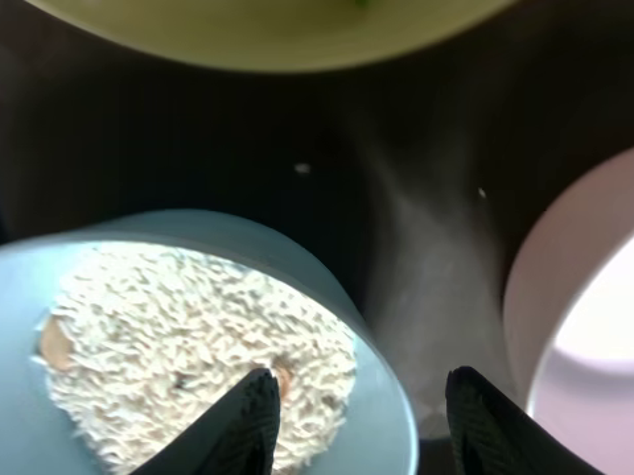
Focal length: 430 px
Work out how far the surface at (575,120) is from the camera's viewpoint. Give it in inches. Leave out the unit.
4.4
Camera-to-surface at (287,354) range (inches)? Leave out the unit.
5.1
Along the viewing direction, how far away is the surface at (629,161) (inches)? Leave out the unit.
4.1
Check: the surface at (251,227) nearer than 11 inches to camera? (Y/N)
Y
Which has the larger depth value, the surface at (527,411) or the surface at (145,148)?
surface at (145,148)
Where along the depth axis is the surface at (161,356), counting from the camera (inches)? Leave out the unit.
5.3
